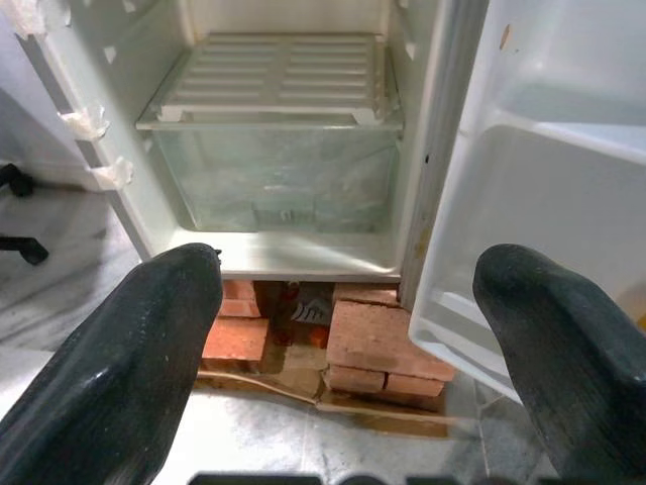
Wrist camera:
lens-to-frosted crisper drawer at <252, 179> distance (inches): 25.5
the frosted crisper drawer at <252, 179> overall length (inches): 13.3
